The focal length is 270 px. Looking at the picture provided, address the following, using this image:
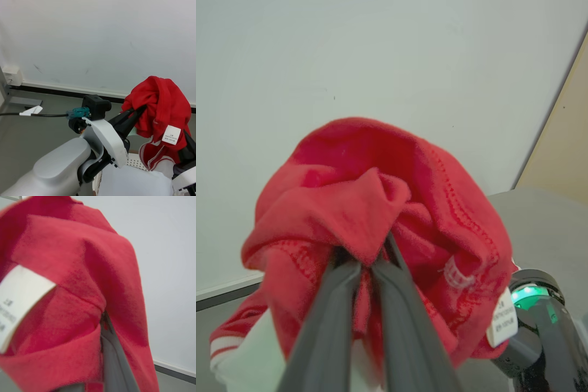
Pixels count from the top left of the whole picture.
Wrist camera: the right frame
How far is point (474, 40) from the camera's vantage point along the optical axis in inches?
37.86

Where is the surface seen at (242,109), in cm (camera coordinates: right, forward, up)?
(-32.1, 54.5, 19.0)

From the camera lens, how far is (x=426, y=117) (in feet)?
3.180

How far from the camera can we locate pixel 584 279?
671mm

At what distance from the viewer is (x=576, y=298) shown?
1.963ft

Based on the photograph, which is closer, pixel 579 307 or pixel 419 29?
pixel 579 307

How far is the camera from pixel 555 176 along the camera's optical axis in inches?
53.96

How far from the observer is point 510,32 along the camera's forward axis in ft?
3.308

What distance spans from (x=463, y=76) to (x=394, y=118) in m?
0.340

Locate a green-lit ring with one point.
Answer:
[527, 296]

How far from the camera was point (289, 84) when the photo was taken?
593 mm

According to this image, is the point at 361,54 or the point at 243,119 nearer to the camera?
the point at 243,119

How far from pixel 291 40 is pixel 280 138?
215mm

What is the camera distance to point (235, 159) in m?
0.573

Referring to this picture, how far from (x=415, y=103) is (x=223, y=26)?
0.584 meters

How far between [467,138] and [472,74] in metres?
0.249

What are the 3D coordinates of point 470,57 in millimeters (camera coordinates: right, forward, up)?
(276, 985, 491)

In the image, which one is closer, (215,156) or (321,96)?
(215,156)
